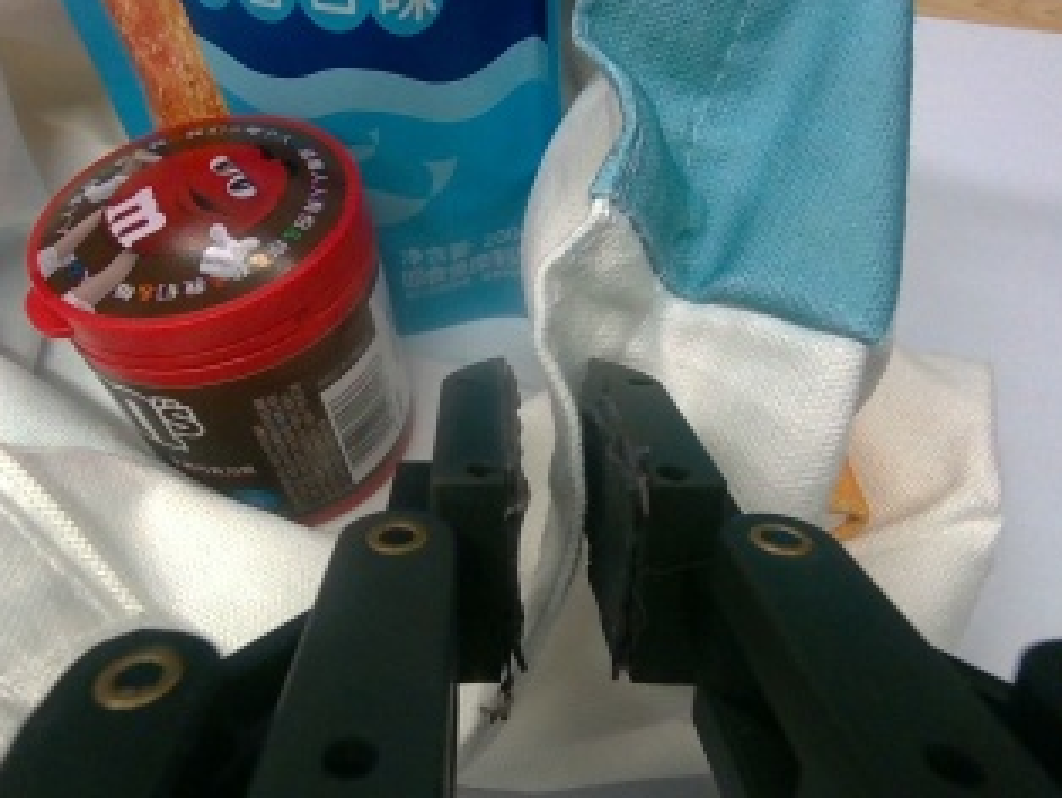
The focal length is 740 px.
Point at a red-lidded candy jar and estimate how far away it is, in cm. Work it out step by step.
Position in the image: (218, 316)
Edges: (83, 352), (372, 297)
Span in pixels = √((372 - 83)² + (352 - 297)²) = 294 px
Physical span ≈ 5.3 cm
Depth = focal length · physical span / span in pixels = 740 · 5.3 / 294 = 13.3 cm
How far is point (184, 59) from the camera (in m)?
0.167
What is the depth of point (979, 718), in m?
0.050
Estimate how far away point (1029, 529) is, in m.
0.166
